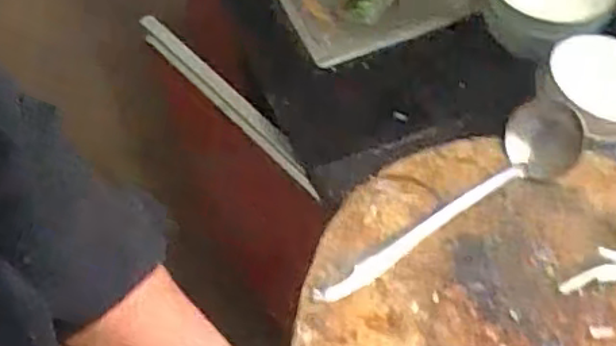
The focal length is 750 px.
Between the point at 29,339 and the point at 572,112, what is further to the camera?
the point at 572,112

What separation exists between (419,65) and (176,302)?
0.509 metres

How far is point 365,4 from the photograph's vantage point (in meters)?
1.188

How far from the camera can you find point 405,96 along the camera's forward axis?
0.845m

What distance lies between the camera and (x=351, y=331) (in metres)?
0.595

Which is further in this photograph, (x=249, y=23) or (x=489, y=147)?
(x=249, y=23)

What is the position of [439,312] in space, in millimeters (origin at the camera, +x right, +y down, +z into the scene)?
(104, 110, 601)

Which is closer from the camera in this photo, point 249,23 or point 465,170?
point 465,170

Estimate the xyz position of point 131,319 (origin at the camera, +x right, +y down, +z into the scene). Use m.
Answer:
(-0.096, 0.080, 0.412)

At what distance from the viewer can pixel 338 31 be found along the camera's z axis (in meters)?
0.896

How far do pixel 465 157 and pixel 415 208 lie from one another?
2.75 inches

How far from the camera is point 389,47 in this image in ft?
2.844

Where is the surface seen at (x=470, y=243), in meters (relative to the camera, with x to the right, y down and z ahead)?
(0.136, 0.059, 0.635)

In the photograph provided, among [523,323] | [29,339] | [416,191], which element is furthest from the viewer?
[416,191]

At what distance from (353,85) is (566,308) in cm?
36.0

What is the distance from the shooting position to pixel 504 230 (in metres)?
0.637

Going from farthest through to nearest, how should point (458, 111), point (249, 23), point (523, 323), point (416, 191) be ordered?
1. point (249, 23)
2. point (458, 111)
3. point (416, 191)
4. point (523, 323)

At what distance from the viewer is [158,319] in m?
0.415

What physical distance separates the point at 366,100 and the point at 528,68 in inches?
6.99

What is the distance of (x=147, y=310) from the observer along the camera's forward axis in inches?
16.33

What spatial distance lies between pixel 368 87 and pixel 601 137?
0.881 feet

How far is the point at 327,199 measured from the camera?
30.12 inches

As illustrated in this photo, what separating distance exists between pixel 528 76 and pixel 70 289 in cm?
55.1
